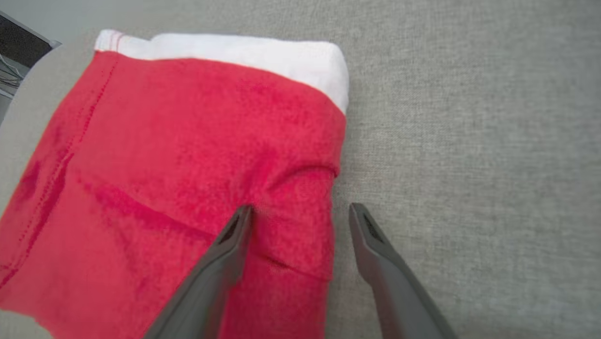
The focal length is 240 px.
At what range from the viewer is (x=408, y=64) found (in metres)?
0.13

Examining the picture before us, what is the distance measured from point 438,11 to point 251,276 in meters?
0.16

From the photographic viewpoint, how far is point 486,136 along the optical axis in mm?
101

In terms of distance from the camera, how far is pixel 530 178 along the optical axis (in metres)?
0.09

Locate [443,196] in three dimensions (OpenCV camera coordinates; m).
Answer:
(0.060, 0.011, 0.099)

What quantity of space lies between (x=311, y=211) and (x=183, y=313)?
5.3cm

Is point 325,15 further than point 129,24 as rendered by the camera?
No

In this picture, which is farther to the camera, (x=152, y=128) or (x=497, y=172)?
(x=152, y=128)

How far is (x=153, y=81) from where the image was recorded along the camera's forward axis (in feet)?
0.40

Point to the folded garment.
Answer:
(182, 166)

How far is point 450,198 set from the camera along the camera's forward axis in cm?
9.8

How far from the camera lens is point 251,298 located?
0.09 meters

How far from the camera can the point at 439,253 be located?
0.09m

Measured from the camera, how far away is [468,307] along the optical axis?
0.273 feet

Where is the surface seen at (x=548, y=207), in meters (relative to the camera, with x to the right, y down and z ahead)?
(0.093, 0.014, 0.086)

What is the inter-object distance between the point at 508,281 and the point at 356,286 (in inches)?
2.18

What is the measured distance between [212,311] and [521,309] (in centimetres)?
10.5

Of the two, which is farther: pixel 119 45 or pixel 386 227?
pixel 119 45
